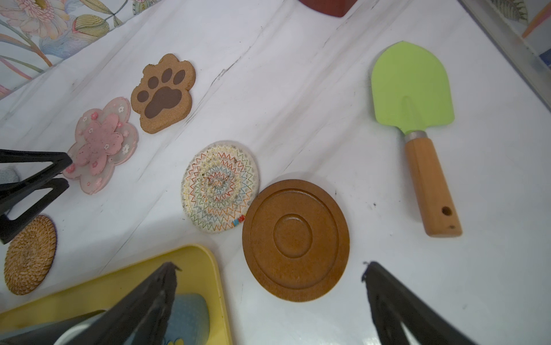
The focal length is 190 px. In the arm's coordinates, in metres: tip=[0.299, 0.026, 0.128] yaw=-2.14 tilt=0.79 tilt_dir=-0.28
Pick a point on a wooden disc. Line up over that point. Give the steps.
Wooden disc: pixel (295, 229)
Spot straight below the gripper: (296, 247)
Offset right in the image ≈ 0.000 m
Offset up in the image ≈ 0.017 m
Image right, in the arm's axes = (cos(yaw), sin(yaw)) = (cos(-2.14), sin(-2.14)) = (-0.539, -0.842)
Image up, in the arm's axes = (-sin(yaw), cos(yaw)) = (0.842, -0.539)
Move = offset right × image right + offset up × image up = 0.000 × (-0.539, -0.842) + 0.017 × (0.842, -0.539) = (0.014, -0.009) m
Goal = tip + move = (0.299, 0.026) + (0.014, -0.009) = (0.313, 0.017) m
Distance to move = √(0.014² + (-0.009)²) = 0.017 m
Lined up already (within 0.02 m)? 0.017 < 0.02, so yes
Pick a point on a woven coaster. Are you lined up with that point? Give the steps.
Woven coaster: pixel (221, 177)
Spot straight below the gripper: (296, 247)
Offset right in the image ≈ -0.089 m
Offset up in the image ≈ 0.072 m
Image right, in the arm's axes = (cos(yaw), sin(yaw)) = (cos(-2.14), sin(-2.14)) = (-0.539, -0.842)
Image up, in the arm's axes = (-sin(yaw), cos(yaw)) = (0.842, -0.539)
Move = offset right × image right + offset up × image up = -0.089 × (-0.539, -0.842) + 0.072 × (0.842, -0.539) = (0.109, 0.036) m
Goal = tip + move = (0.299, 0.026) + (0.109, 0.036) = (0.408, 0.062) m
Distance to move = √(0.109² + 0.036²) = 0.115 m
Lined up (within 0.02 m)? 0.115 ≥ 0.02, so no
